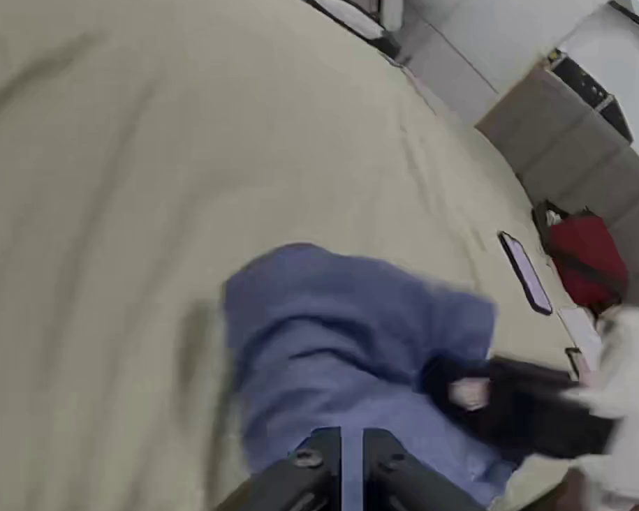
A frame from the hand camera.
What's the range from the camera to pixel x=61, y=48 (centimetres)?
It's about 24.3cm away.
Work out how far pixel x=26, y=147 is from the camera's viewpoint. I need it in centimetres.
The camera is 18.1cm from pixel x=26, y=147.
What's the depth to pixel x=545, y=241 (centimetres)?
I'd say 83.6cm.
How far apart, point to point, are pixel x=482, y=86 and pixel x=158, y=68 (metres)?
roughly 2.941m
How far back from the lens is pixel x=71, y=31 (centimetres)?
Pixel x=71, y=31 sits about 26.3cm away.
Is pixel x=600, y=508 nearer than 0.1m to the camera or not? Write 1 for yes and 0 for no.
0
